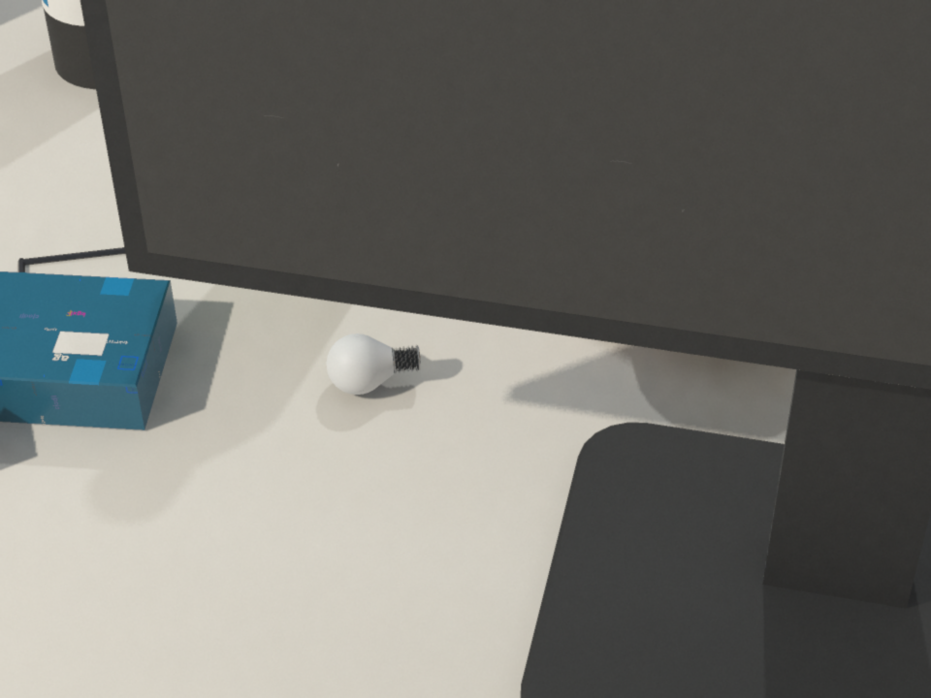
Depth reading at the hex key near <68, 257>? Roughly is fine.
34 in
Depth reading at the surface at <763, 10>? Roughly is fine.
20 in
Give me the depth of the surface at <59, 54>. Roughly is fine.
38 in
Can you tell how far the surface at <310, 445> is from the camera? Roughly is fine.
30 in
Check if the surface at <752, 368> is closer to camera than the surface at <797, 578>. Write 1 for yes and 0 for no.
0
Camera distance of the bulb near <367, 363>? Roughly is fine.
31 in
